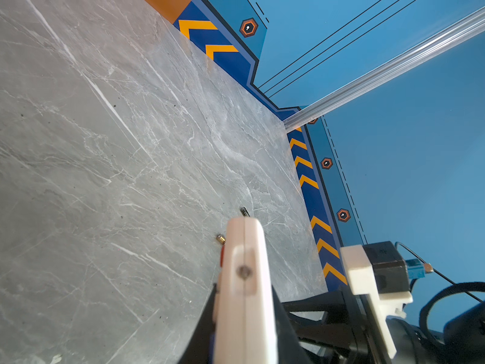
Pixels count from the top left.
the remote @ (243, 239) depth = 0.074 metres
larger camera distance the surface at (333, 301) or the surface at (35, 299) = the surface at (333, 301)
viewer distance to the surface at (88, 119) = 0.240 metres
range to the surface at (301, 205) = 0.739 metres
the surface at (166, 93) camera depth = 0.358 metres
point-to-point distance the surface at (35, 299)–the surface at (301, 205) = 0.687 metres
camera-to-surface at (14, 22) distance = 0.210 metres
depth to the surface at (168, 327) = 0.245 metres
